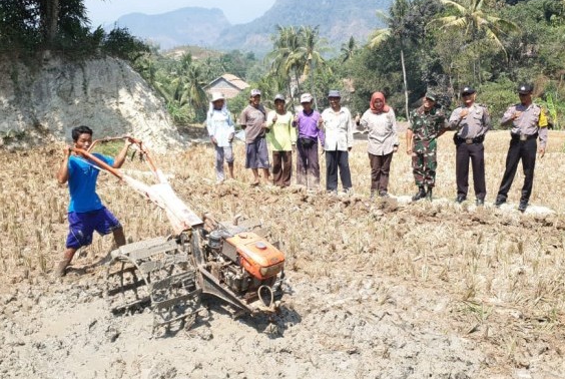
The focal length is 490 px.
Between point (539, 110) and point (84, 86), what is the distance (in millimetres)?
11878

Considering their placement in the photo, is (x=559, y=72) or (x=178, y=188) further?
(x=559, y=72)

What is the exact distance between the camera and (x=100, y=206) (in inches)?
218

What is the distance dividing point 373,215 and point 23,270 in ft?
14.3

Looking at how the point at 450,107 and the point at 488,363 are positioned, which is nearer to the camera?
the point at 488,363

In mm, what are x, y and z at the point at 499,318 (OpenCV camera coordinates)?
(1980, 1175, 4370)

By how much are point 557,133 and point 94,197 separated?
56.1ft

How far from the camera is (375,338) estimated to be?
4.17m

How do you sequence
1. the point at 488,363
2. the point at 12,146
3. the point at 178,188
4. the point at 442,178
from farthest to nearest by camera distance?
1. the point at 12,146
2. the point at 442,178
3. the point at 178,188
4. the point at 488,363

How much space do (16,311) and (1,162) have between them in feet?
23.8

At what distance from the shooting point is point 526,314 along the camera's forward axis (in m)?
4.40

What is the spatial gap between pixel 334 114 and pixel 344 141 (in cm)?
46

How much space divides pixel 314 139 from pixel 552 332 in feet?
15.7

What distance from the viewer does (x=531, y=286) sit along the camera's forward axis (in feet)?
15.8

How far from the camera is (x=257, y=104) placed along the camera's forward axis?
8408 millimetres

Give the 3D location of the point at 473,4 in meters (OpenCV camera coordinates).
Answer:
(12.45, -12.02, 31.69)

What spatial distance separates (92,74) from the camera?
14.3m

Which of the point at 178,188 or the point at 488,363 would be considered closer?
the point at 488,363

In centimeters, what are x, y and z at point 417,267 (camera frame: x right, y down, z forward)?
(150, 86, 537)

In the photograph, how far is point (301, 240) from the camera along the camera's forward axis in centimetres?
612

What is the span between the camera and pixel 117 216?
286 inches

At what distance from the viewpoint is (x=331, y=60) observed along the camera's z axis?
61.6 metres

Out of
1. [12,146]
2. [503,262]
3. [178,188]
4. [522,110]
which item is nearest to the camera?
[503,262]
